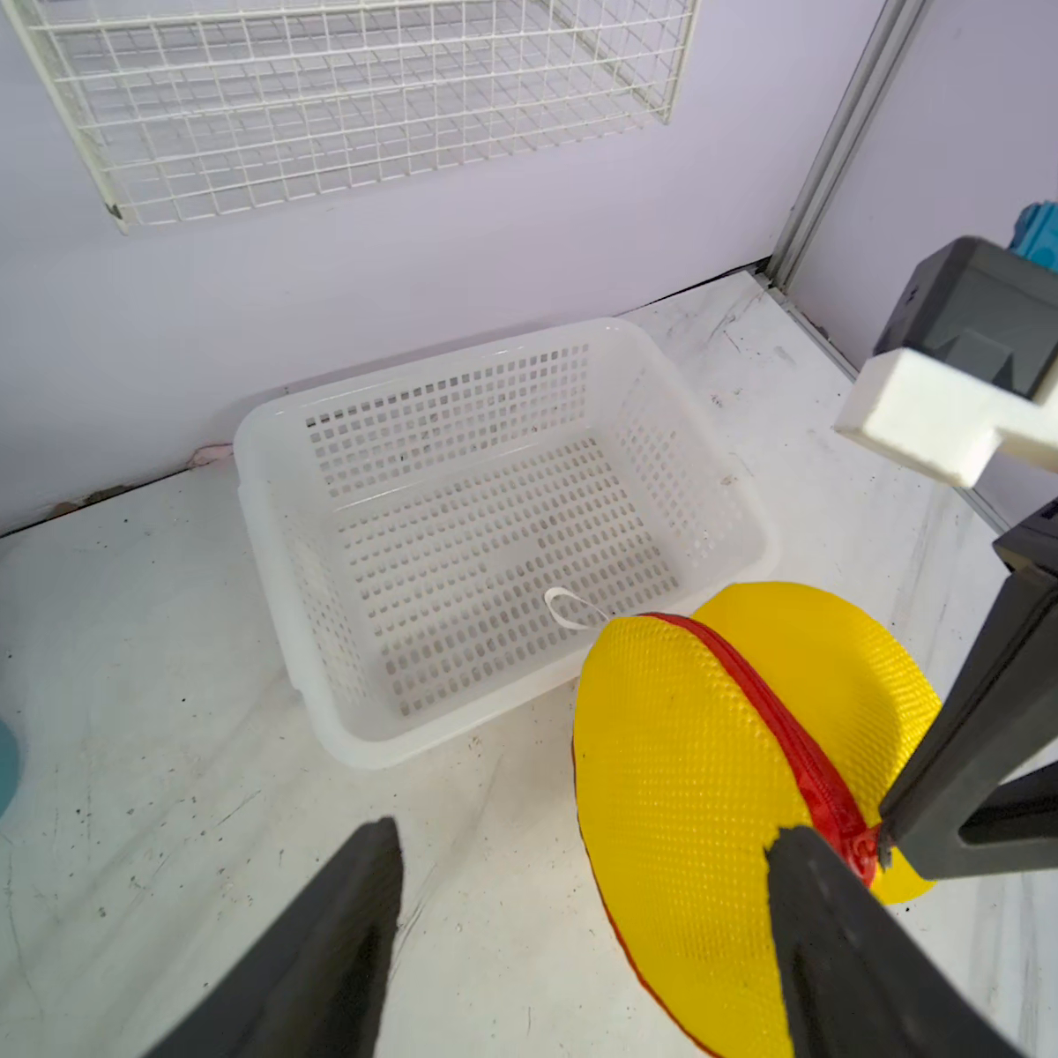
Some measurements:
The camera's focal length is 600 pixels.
What's the camera's distance to the white perforated plastic basket? A rough figure will do. Tell me briefly.
=> Approximately 553 millimetres.
Looking at the white perforated plastic basket, how wide is it? A rough figure will do. Tell me briefly.
=> roughly 348 millimetres
